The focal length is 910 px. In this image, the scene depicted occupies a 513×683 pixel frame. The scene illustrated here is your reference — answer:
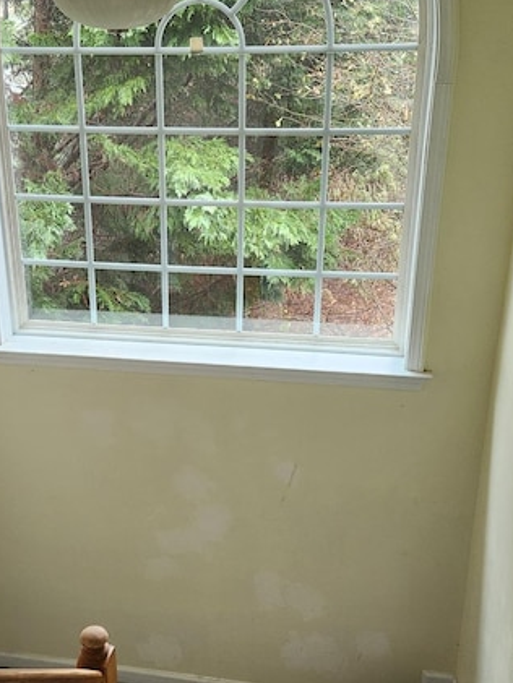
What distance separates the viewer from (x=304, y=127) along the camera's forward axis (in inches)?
121

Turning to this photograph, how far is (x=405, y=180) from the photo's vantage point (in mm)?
3108

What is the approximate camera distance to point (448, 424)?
3.19 meters

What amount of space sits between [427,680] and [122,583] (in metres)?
1.25

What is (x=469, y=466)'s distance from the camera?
10.6 feet

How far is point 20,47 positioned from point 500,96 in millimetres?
1579

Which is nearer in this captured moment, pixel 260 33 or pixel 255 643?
pixel 260 33

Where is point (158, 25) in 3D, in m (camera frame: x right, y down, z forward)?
(-0.32, -1.03, 3.02)

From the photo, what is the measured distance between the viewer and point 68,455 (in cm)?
342

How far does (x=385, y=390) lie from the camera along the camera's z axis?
3172 mm

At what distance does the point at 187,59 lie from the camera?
306 centimetres

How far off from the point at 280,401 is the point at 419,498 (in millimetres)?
618

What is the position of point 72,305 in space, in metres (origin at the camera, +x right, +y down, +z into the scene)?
(-0.69, -0.13, 3.39)

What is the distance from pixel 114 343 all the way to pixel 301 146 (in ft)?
3.17

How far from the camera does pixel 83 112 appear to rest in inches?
124

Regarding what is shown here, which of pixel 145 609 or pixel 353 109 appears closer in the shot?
pixel 353 109

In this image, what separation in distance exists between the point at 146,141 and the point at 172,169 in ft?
0.42

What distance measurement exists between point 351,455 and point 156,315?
0.87m

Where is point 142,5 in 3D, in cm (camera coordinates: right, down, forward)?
(-23, -68, 186)

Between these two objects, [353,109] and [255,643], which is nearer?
[353,109]

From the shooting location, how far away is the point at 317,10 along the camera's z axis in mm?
2967
